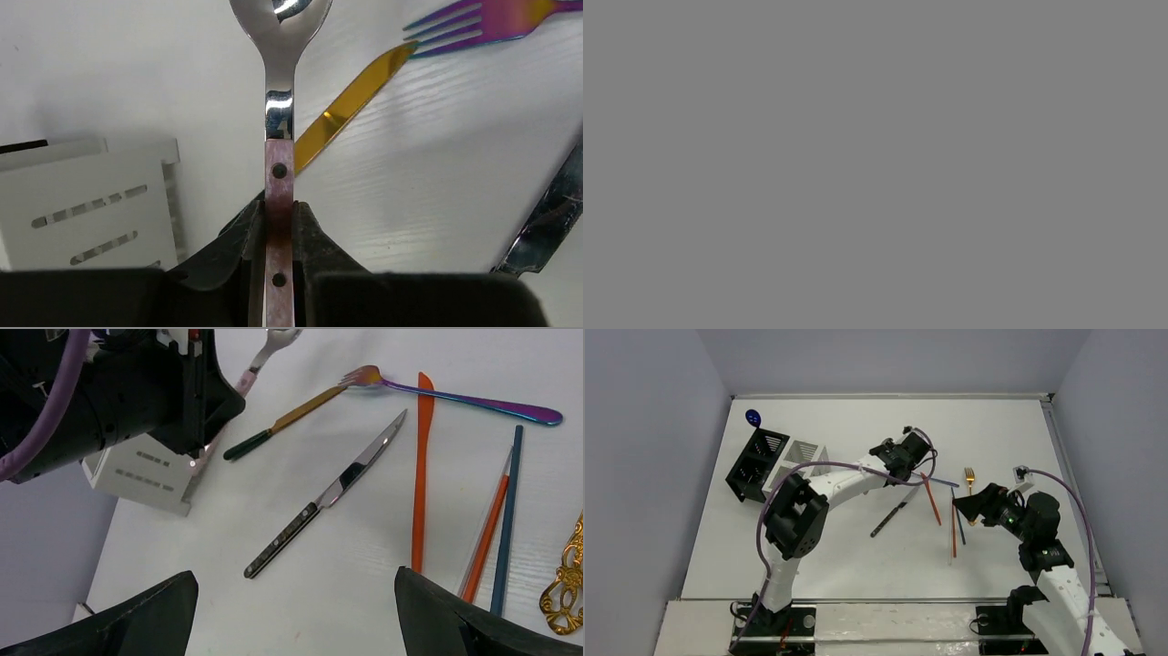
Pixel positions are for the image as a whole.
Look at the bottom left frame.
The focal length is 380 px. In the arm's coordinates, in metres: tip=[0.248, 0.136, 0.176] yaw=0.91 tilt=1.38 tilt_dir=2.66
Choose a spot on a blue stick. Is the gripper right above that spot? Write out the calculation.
Blue stick: at (506, 516)
Where the gripper would land: (458, 626)
Error right in the image: about 0.046 m
Error up in the image: about 0.063 m
Image right, in the arm's axes = (cos(yaw), sin(yaw)) = (cos(0.91), sin(0.91)) = (0.614, 0.790)
Image up, in the arm's axes = (-sin(yaw), cos(yaw)) = (-0.790, 0.614)
Move = error right * image right + error up * image up = 0.046 * (0.614, 0.790) + 0.063 * (-0.790, 0.614) = (-0.022, 0.075) m
Target = tip + move = (0.248, 0.136) + (-0.022, 0.075) = (0.226, 0.211) m
Distance to move = sqrt((-0.022)^2 + 0.075^2) = 0.078 m
Lined up (within 0.02 m)? 0.078 >= 0.02, so no
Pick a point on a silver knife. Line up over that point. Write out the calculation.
Silver knife: at (326, 492)
Where the gripper would land: (458, 626)
Error right in the image: about -0.100 m
Error up in the image: about 0.138 m
Image right, in the arm's axes = (cos(yaw), sin(yaw)) = (cos(0.91), sin(0.91)) = (0.614, 0.790)
Image up, in the arm's axes = (-sin(yaw), cos(yaw)) = (-0.790, 0.614)
Move = error right * image right + error up * image up = -0.100 * (0.614, 0.790) + 0.138 * (-0.790, 0.614) = (-0.170, 0.006) m
Target = tip + move = (0.248, 0.136) + (-0.170, 0.006) = (0.078, 0.142) m
Distance to move = sqrt((-0.170)^2 + 0.006^2) = 0.170 m
Lined up to begin with (within 0.02 m)? 0.170 >= 0.02, so no
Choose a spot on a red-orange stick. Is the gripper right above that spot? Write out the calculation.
Red-orange stick: at (487, 535)
Where the gripper would land: (458, 626)
Error right in the image: about 0.032 m
Error up in the image: about 0.054 m
Image right, in the arm's axes = (cos(yaw), sin(yaw)) = (cos(0.91), sin(0.91)) = (0.614, 0.790)
Image up, in the arm's axes = (-sin(yaw), cos(yaw)) = (-0.790, 0.614)
Move = error right * image right + error up * image up = 0.032 * (0.614, 0.790) + 0.054 * (-0.790, 0.614) = (-0.023, 0.058) m
Target = tip + move = (0.248, 0.136) + (-0.023, 0.058) = (0.225, 0.194) m
Distance to move = sqrt((-0.023)^2 + 0.058^2) = 0.062 m
Lined up (within 0.02 m)? 0.062 >= 0.02, so no
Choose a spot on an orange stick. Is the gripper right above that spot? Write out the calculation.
Orange stick: at (420, 468)
Where the gripper would land: (458, 626)
Error right in the image: about -0.005 m
Error up in the image: about 0.122 m
Image right, in the arm's axes = (cos(yaw), sin(yaw)) = (cos(0.91), sin(0.91)) = (0.614, 0.790)
Image up, in the arm's axes = (-sin(yaw), cos(yaw)) = (-0.790, 0.614)
Move = error right * image right + error up * image up = -0.005 * (0.614, 0.790) + 0.122 * (-0.790, 0.614) = (-0.099, 0.071) m
Target = tip + move = (0.248, 0.136) + (-0.099, 0.071) = (0.149, 0.207) m
Distance to move = sqrt((-0.099)^2 + 0.071^2) = 0.122 m
Lined up (within 0.02 m)? 0.122 >= 0.02, so no
